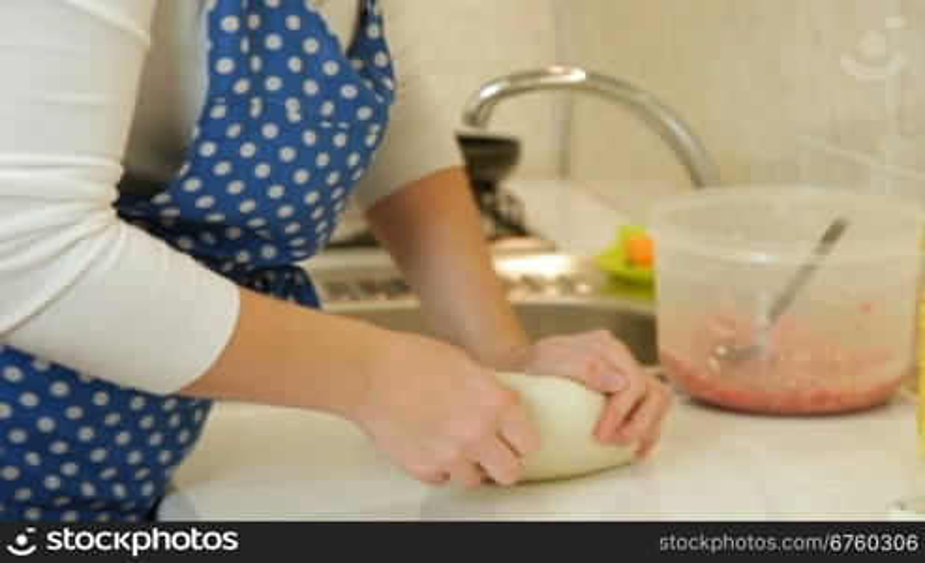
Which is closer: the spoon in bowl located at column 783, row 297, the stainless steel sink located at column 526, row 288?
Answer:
spoon in bowl
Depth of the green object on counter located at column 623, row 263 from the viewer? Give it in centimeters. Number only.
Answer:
272.5
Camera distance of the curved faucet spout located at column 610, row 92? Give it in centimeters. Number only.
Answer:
243.3
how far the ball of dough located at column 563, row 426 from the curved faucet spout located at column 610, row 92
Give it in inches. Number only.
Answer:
24.3
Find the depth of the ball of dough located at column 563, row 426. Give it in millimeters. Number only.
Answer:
1907
